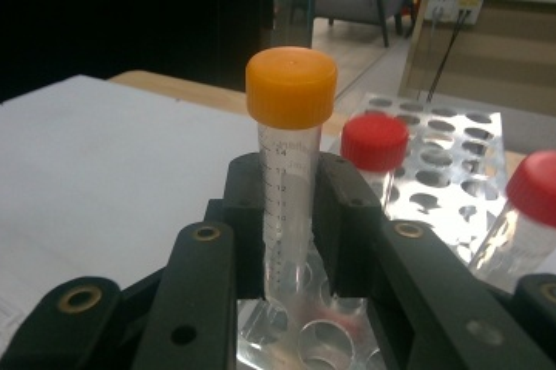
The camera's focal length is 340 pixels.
Measured across, the orange cap comes to 1.8 cm.
